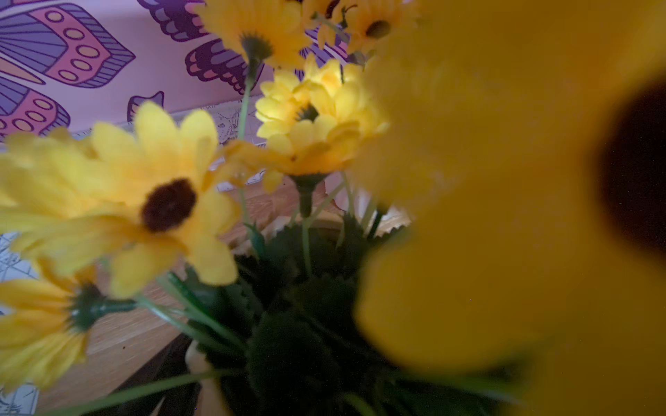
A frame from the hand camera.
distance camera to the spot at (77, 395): 12cm
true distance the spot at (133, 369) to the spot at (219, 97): 32cm
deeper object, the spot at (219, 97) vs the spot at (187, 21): the spot at (219, 97)
